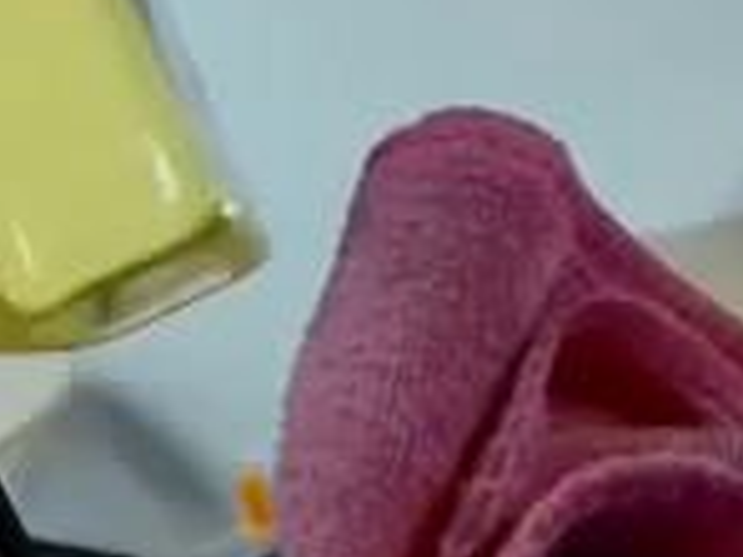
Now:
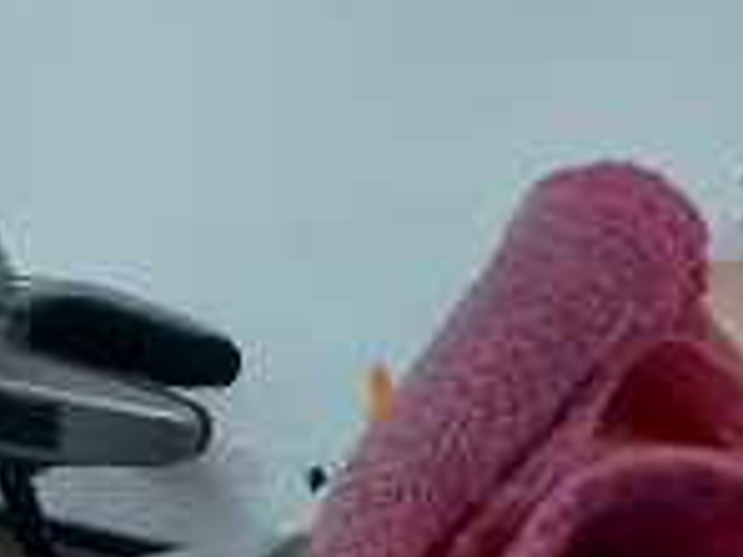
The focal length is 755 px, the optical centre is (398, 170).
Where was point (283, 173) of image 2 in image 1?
[238, 151]
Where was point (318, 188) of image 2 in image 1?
[278, 164]
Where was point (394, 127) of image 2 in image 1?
[352, 88]
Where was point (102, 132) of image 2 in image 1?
hidden
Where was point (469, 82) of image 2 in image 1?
[431, 26]
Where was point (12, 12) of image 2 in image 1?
out of view
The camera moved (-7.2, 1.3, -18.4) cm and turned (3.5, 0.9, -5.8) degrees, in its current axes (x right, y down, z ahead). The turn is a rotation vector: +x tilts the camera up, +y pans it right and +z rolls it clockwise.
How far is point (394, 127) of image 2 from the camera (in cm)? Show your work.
Same point in image 1: (352, 88)
Lens distortion: small
Corrected for the turn = (352, 88) rotated by (-3.5, -0.9, 5.8) degrees = (347, 129)
Disparity in x = 347 - 394 = -47 px
Pixels from centre = 347 - 398 = -51 px
Depth = (focal length × move right - pixels from centre × move ahead) / disparity = (755 × (-7.2) - (-51) × (-18.4)) / (-47) = (-5436 - 938.4) / (-47) = -6374.4 / (-47) = 135.6 cm
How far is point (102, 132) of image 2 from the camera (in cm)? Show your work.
Same point in image 1: hidden, so can't triangulate
Depth ≈ 168.1 cm
